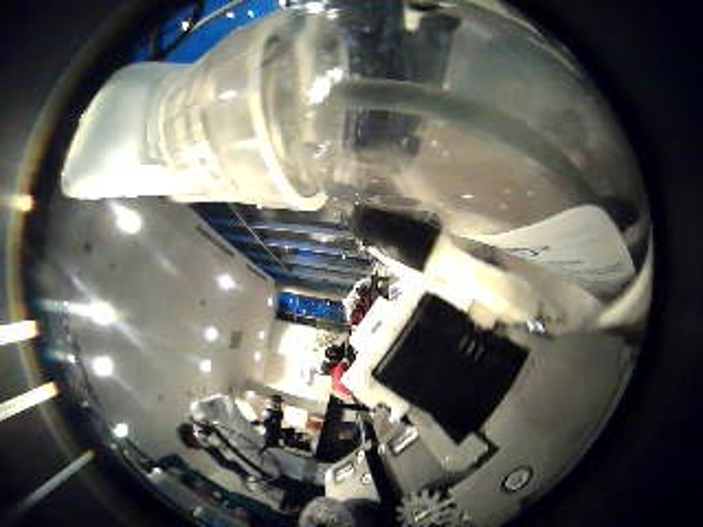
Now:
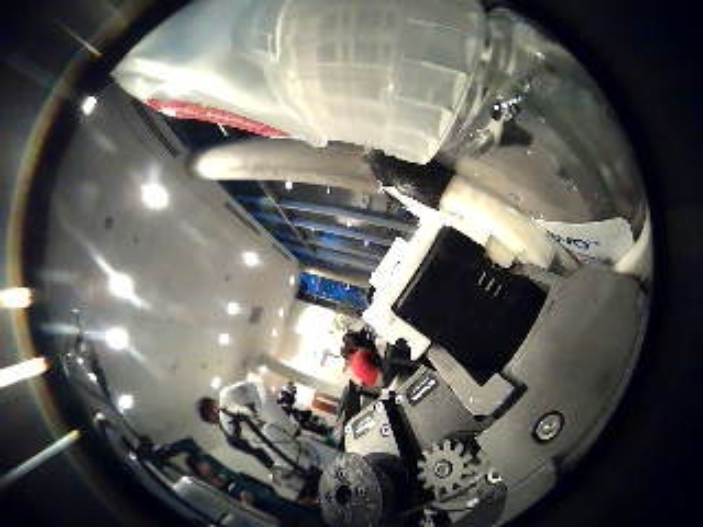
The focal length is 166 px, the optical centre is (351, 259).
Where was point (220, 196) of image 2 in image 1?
[191, 219]
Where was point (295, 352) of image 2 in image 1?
[280, 374]
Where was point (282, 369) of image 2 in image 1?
[268, 392]
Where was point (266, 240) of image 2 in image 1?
[241, 261]
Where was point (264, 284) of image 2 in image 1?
[242, 307]
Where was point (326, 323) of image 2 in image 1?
[308, 341]
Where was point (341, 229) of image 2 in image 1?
[316, 246]
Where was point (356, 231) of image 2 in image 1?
[333, 247]
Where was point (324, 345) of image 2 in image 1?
[307, 364]
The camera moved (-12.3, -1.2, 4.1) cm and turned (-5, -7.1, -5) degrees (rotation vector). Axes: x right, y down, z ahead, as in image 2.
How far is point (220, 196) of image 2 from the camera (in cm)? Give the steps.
Same point in image 1: (191, 219)
Lens distortion: too large to triangulate
Depth ≈ 295.5 cm
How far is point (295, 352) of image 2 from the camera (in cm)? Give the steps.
Same point in image 1: (280, 374)
Lens distortion: too large to triangulate
Depth ≈ 590.5 cm
